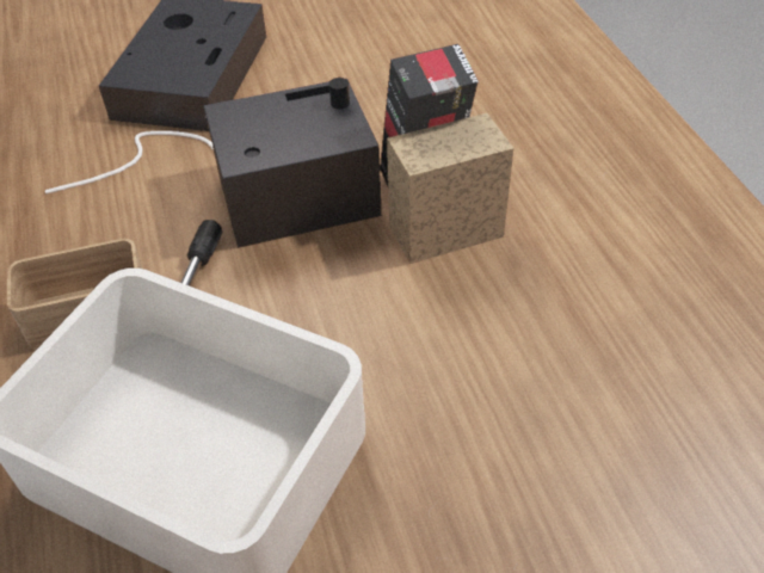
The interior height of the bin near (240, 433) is 66mm.
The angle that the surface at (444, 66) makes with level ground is 14°.
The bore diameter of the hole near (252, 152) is 13mm.
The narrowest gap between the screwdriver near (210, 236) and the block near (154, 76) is 142mm.
